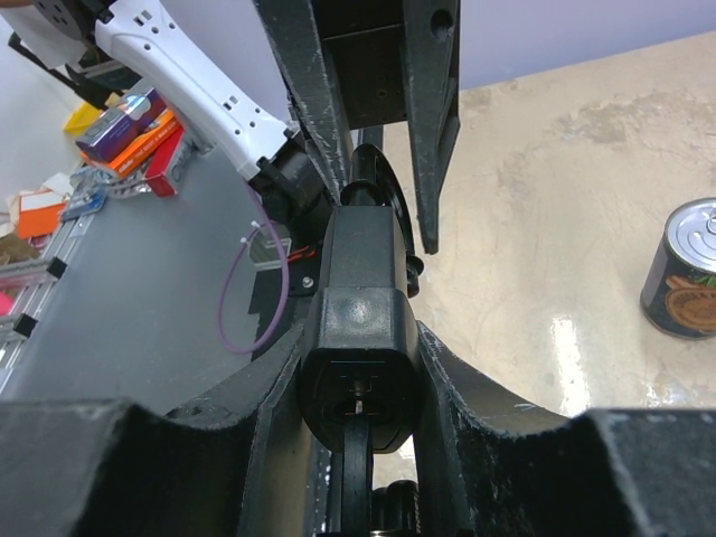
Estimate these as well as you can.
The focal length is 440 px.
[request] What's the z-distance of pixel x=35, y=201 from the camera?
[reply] Around 2240 millimetres
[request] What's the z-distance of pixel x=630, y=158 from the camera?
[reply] Around 522 millimetres
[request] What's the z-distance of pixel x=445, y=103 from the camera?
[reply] Around 162 millimetres
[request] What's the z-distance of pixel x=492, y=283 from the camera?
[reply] Around 484 millimetres
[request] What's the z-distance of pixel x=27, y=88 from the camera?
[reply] Around 2349 millimetres
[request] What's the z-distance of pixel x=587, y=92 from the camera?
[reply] Around 605 millimetres
